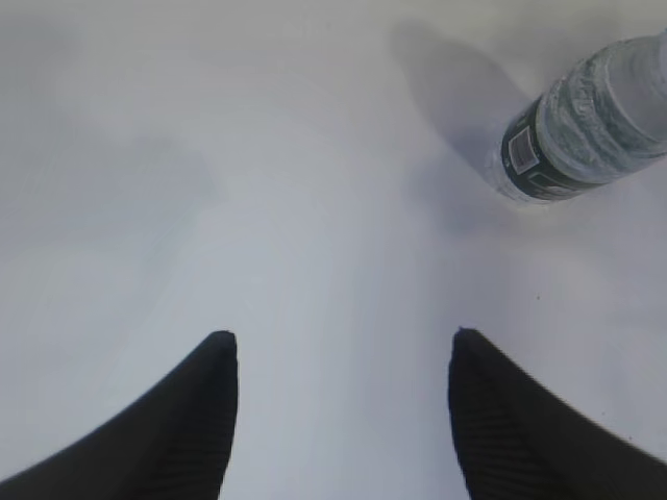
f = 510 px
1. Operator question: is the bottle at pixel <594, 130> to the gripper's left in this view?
No.
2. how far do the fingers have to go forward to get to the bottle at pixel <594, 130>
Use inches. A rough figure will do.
5 inches.
